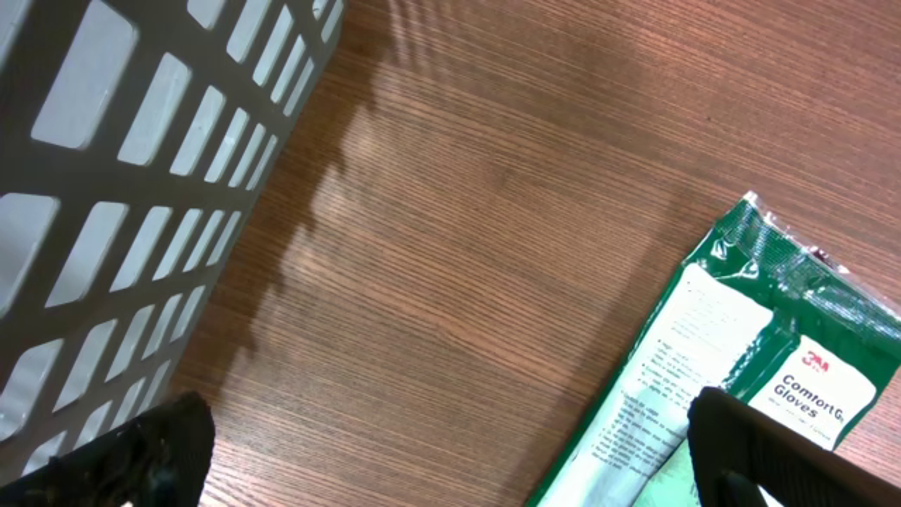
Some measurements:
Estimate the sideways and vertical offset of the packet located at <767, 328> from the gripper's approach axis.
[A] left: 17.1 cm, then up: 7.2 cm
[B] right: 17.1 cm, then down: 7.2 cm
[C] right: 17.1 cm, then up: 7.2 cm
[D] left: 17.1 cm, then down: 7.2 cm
B
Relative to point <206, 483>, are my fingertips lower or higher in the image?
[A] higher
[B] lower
A
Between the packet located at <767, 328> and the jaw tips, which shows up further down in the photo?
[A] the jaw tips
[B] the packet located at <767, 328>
A
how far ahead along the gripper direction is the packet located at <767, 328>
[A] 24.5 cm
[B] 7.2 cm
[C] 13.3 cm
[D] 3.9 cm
C
